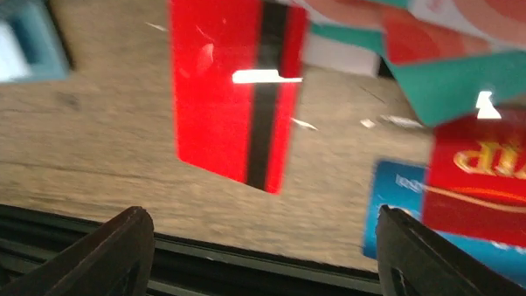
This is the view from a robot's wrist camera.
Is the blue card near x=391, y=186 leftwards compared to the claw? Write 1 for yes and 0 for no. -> 0
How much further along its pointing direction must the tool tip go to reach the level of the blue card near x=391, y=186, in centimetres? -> 3.5
